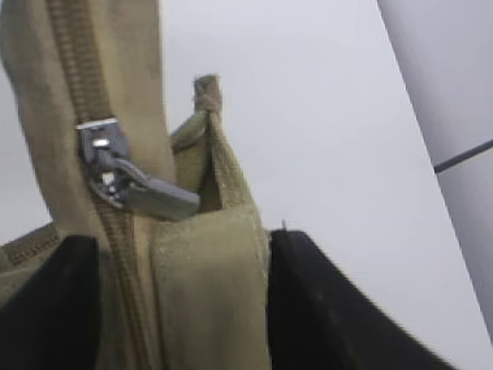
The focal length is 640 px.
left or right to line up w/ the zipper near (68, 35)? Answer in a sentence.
With the gripper as reference, the zipper near (68, 35) sits to the left.
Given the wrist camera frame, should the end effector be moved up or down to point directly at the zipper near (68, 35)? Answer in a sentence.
Pointing the TCP at the zipper near (68, 35) means moving it in the image up.
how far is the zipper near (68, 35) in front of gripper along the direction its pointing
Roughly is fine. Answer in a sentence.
For the fingertips to be even with the zipper near (68, 35), the arm must advance 0.02 meters.
